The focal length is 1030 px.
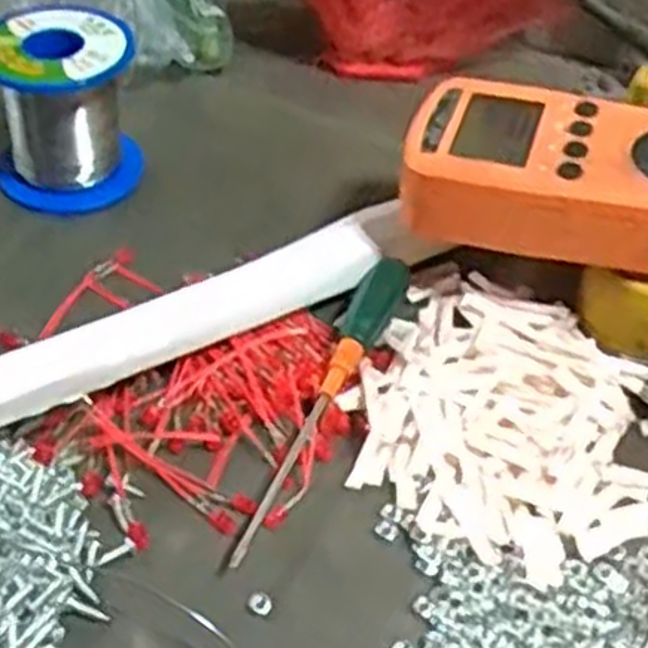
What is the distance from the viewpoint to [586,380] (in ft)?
1.255

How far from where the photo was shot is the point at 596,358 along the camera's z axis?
39.0 centimetres

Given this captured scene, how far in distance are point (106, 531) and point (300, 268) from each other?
12.8 centimetres

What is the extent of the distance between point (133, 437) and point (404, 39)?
0.286 m

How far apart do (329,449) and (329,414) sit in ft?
0.042

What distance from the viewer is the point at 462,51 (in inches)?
21.88

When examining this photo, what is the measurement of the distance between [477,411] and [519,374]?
0.081 feet

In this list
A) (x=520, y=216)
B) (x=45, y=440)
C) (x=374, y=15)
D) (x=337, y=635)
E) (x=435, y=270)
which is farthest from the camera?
(x=374, y=15)

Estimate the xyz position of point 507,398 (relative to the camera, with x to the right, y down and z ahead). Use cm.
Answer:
(6.6, 2.7, 37.6)

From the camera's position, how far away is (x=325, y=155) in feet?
1.680

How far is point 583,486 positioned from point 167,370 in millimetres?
150

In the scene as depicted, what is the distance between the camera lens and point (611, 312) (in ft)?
1.297

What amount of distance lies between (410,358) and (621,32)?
26.5 cm

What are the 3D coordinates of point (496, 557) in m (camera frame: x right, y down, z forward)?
(0.055, 0.075, 0.330)

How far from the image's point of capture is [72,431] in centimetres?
35.1

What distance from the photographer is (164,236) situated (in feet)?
1.422

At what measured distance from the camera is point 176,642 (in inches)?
11.89

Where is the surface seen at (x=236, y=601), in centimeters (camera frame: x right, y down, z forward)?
(-2.7, 8.7, 31.6)

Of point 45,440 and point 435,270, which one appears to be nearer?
point 45,440

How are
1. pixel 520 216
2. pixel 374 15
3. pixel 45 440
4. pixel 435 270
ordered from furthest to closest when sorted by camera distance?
pixel 374 15
pixel 435 270
pixel 520 216
pixel 45 440

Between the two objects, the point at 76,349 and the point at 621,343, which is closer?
the point at 76,349

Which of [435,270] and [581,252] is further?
[435,270]

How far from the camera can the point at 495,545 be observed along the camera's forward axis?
332 millimetres
